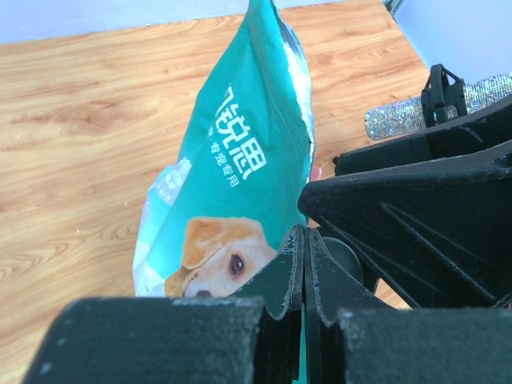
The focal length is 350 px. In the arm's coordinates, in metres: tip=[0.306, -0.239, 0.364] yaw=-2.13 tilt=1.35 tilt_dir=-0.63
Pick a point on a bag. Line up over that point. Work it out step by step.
Bag: pixel (220, 215)
Where the gripper would land: (223, 320)
Gap right in the picture ≈ -0.033 m
Gap up in the picture ≈ 0.031 m
Picture right, in the arm's axes = (cos(yaw), sin(yaw)) = (cos(-2.13), sin(-2.13)) = (-0.531, -0.848)
Picture up, in the arm's axes = (-sin(yaw), cos(yaw)) = (0.848, -0.531)
Move = gap right · picture right + gap up · picture up = -0.033 · (-0.531, -0.848) + 0.031 · (0.848, -0.531) = (0.044, 0.012) m
Target = tip + move = (0.306, -0.239) + (0.044, 0.012) = (0.350, -0.227) m
Distance to move = √(0.044² + 0.012²) = 0.046 m
Already lined up (within 0.02 m)? 0.046 ≥ 0.02, so no
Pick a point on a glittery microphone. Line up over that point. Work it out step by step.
Glittery microphone: pixel (394, 119)
Where the gripper would land: (223, 320)
Gap right in the picture ≈ 0.148 m
Gap up in the picture ≈ 0.200 m
Picture right, in the arm's axes = (cos(yaw), sin(yaw)) = (cos(-2.13), sin(-2.13)) = (-0.531, -0.848)
Picture up, in the arm's axes = (-sin(yaw), cos(yaw)) = (0.848, -0.531)
Move = gap right · picture right + gap up · picture up = 0.148 · (-0.531, -0.848) + 0.200 · (0.848, -0.531) = (0.091, -0.232) m
Target = tip + move = (0.306, -0.239) + (0.091, -0.232) = (0.397, -0.471) m
Distance to move = √(0.091² + (-0.232)²) = 0.249 m
Already lined up (within 0.02 m)? 0.249 ≥ 0.02, so no
